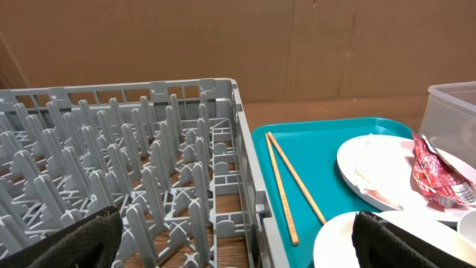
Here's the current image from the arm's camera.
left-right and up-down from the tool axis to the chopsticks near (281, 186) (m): right: 0.060 and down: 0.142
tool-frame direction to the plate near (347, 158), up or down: down
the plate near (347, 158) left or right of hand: right
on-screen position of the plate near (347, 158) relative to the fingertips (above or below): above
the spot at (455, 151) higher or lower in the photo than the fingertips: higher
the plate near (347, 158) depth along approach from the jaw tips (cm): 24.9
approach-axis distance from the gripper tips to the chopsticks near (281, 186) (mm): 202
